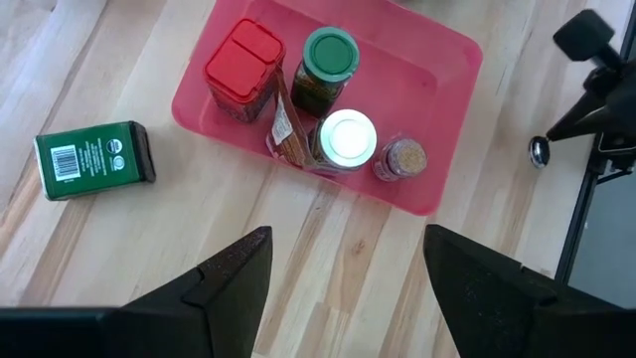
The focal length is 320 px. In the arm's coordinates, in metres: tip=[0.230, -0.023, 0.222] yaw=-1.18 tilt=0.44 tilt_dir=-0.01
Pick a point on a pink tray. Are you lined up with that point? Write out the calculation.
Pink tray: at (436, 69)
Where the gripper would land: (290, 212)
Gap right in the picture: about 0.167 m
Gap up in the picture: about 0.165 m
Picture right, in the arm's axes = (cos(yaw), sin(yaw)) = (cos(-1.18), sin(-1.18)) = (0.381, -0.925)
Picture up, in the arm's axes = (-sin(yaw), cos(yaw)) = (0.925, 0.381)
Move = gap right * picture right + gap up * picture up = 0.167 * (0.381, -0.925) + 0.165 * (0.925, 0.381) = (0.216, -0.092) m
New position = tip + move = (0.230, -0.023) + (0.216, -0.092) = (0.446, -0.115) m
Distance to move = sqrt(0.216^2 + (-0.092)^2) = 0.235 m
Lined up (within 0.02 m)? 0.235 >= 0.02, so no
